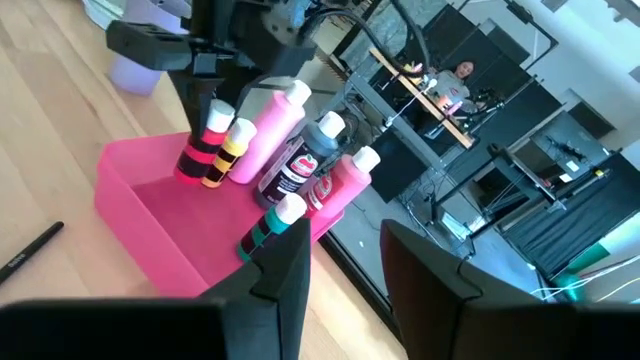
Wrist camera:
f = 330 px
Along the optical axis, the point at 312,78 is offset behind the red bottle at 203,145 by 3.515 m.
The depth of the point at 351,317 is 0.427 m.
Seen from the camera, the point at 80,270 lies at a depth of 0.263 m.
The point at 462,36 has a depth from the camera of 3.630 m.
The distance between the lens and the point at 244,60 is 0.303 m.
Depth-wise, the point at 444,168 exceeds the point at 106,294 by 2.716 m.
